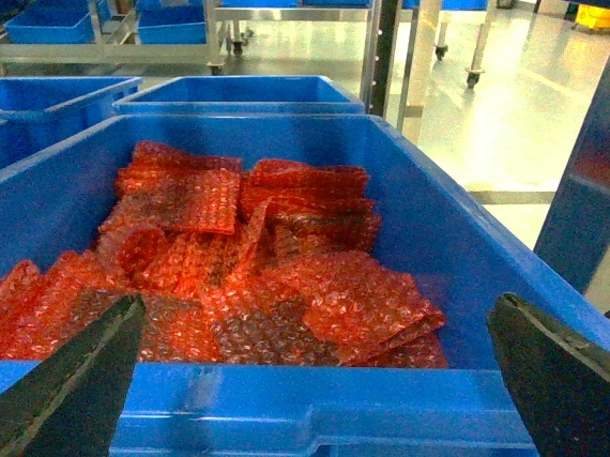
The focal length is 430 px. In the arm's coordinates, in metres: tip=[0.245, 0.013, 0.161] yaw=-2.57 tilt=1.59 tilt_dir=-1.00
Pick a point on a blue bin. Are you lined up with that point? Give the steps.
Blue bin: pixel (277, 404)
Where the gripper would land, going straight down: (306, 424)
Error right in the picture: about -0.008 m
Error up in the picture: about 0.005 m
Picture right, in the arm's axes = (cos(yaw), sin(yaw)) = (cos(-2.57), sin(-2.57)) = (-0.841, -0.541)
Picture up, in the arm's axes = (-sin(yaw), cos(yaw)) = (0.541, -0.841)
Move = error right * picture right + error up * picture up = -0.008 * (-0.841, -0.541) + 0.005 * (0.541, -0.841) = (0.009, 0.000) m
New position = tip + move = (0.245, 0.013) + (0.009, 0.000) = (0.254, 0.013) m
Distance to move = sqrt(0.009^2 + 0.000^2) = 0.009 m
Lined up (within 0.02 m)? 0.009 < 0.02, so yes
